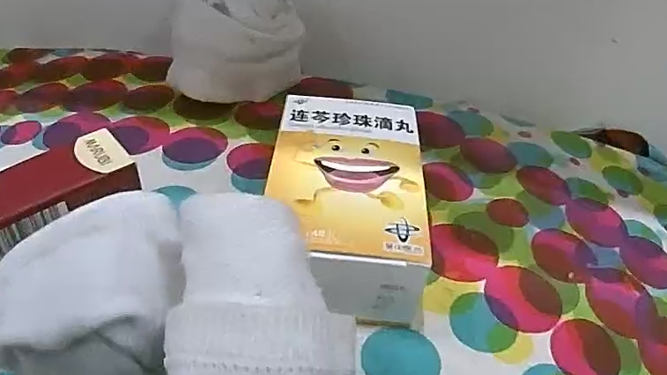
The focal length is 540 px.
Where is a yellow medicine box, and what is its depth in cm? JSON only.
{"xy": [344, 165], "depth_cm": 17.3}
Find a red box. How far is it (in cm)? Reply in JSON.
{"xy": [2, 209], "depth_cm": 16.0}
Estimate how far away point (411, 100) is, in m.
0.262
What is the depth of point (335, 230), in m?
0.153
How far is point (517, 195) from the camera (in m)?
0.211
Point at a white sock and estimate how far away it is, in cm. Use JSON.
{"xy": [261, 367], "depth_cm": 10.7}
